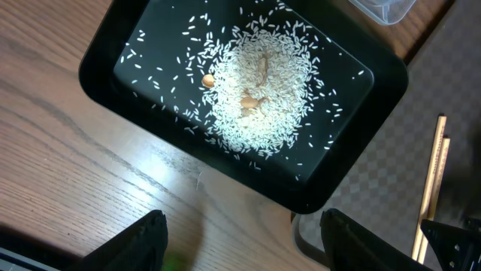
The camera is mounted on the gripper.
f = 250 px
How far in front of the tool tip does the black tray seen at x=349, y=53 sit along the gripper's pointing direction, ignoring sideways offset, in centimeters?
About 21.0 cm along the axis.
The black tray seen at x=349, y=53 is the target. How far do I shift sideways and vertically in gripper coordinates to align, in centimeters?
The gripper should go 11.9 cm right and 3.6 cm up.
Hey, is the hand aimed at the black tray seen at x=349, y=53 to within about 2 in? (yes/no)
No
